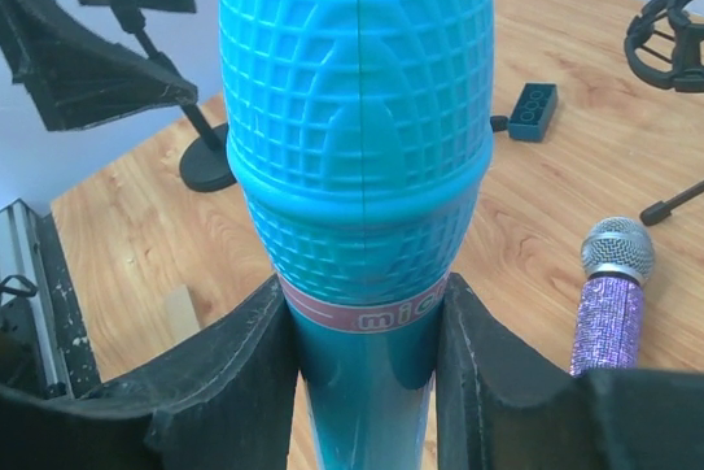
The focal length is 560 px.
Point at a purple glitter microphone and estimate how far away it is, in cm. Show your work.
Pixel: (616, 253)
Opposite edges: (583, 294), (643, 300)
Size in pixels = √((643 − 583)² + (300 − 294)²) = 60 px
Real size ≈ 3.8 cm
Distance from the camera = focal length × real size / size in pixels = 560 × 3.8 / 60 = 35.5 cm
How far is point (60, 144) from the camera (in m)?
0.751
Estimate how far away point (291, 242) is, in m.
0.089
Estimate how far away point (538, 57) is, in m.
0.629
